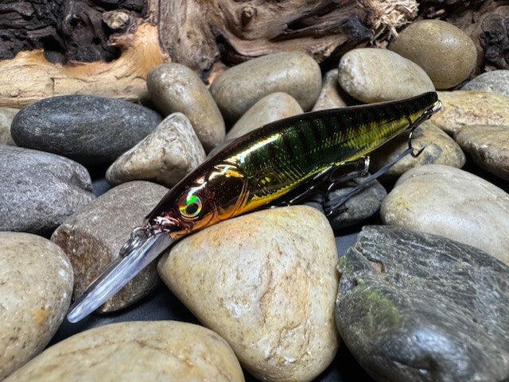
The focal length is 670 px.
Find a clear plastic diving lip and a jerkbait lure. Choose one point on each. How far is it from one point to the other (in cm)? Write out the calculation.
Clear plastic diving lip: pixel (118, 275), depth ≈ 17.2 cm
Jerkbait lure: pixel (262, 178), depth ≈ 18.9 cm
Gap in the image plane ≈ 4.5 cm
Depth gap = 18.9 − 17.2 = 1.7 cm
Distance = √(gap in the image plane² + depth gap²) = √(4.5² + 1.7²) = 4.8 cm
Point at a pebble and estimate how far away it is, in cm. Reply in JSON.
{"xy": [83, 127], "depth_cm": 22.1}
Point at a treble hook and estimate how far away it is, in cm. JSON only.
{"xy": [417, 125], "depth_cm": 23.1}
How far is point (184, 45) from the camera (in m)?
0.27
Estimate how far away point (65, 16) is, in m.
0.25
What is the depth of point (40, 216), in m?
0.19
